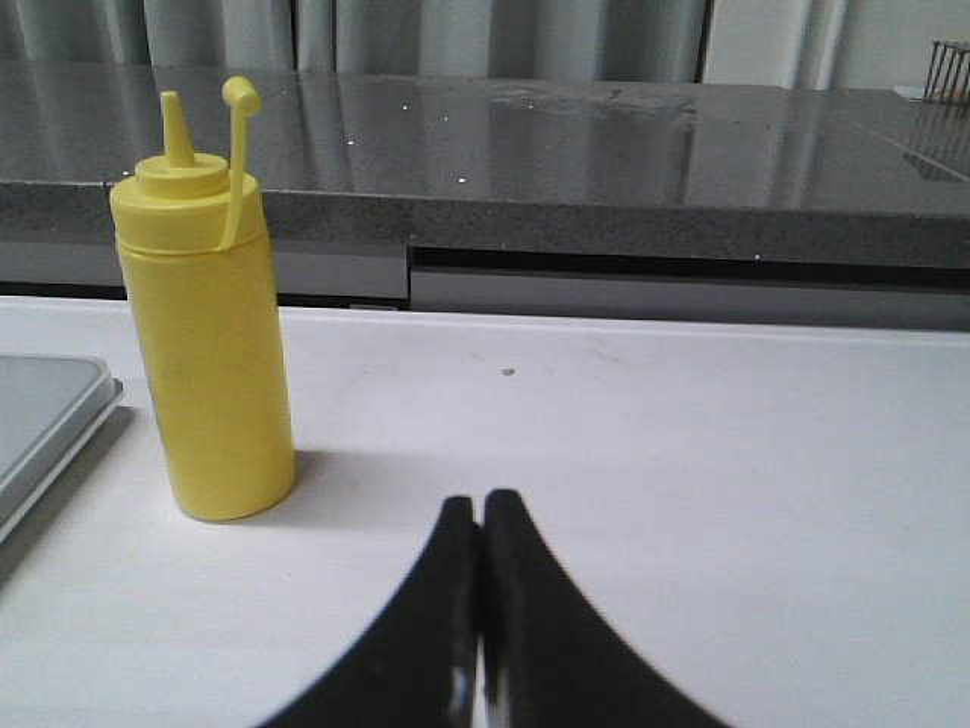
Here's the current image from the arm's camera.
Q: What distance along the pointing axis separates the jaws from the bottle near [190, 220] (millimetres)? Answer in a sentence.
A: In the gripper's forward direction, the gap from the tips to the bottle near [190, 220] measures 201 mm.
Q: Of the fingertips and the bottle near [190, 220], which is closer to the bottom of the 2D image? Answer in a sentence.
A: The fingertips are nearer the bottom of the 2D image than the bottle near [190, 220].
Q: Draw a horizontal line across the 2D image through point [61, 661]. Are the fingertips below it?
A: No.
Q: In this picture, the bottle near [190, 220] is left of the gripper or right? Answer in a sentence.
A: To reach the bottle near [190, 220], the hand has to go left.
